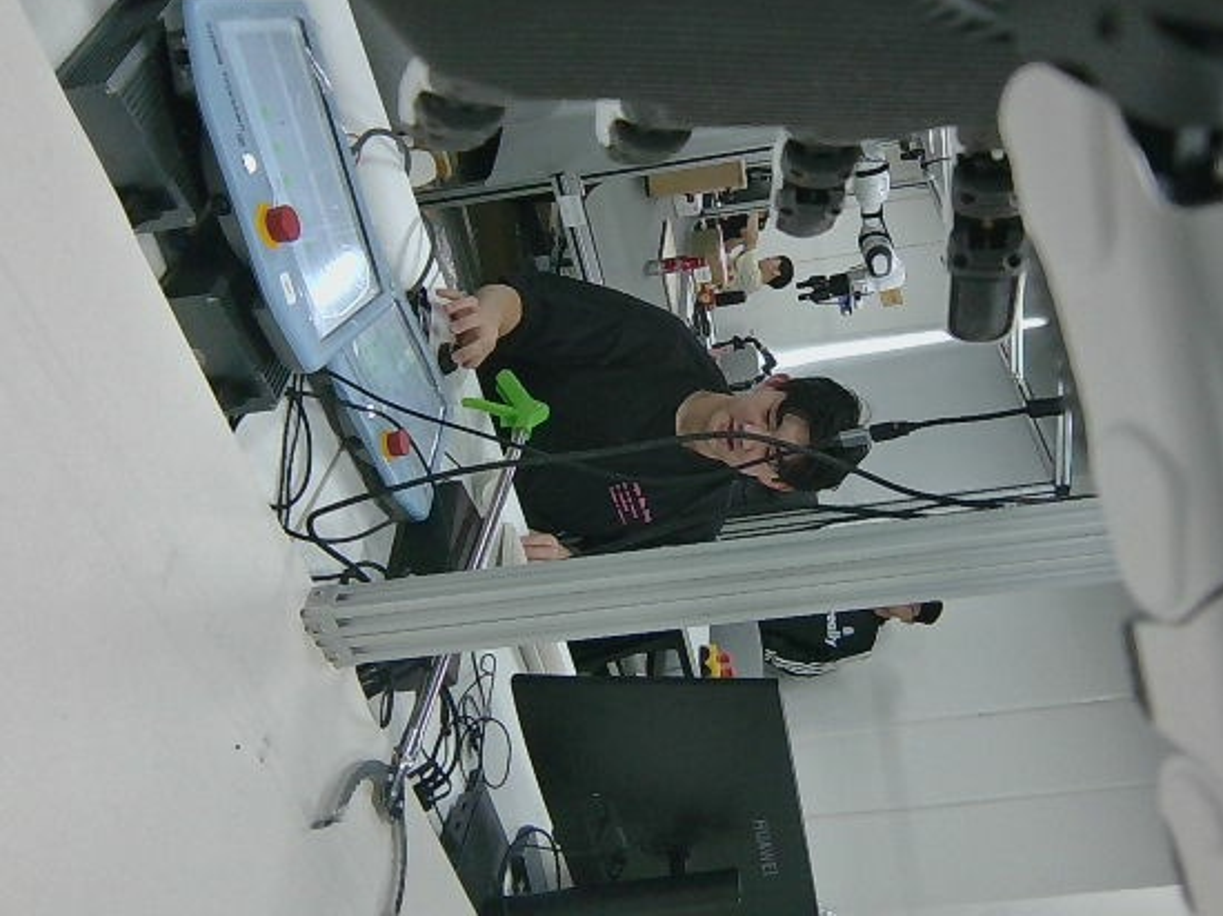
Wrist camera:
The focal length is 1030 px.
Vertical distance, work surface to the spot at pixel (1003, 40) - 45.0 cm
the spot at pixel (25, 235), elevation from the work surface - 0.0 cm
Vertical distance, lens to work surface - 43.3 cm
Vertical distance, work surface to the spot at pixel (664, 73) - 42.2 cm
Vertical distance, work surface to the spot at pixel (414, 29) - 40.1 cm
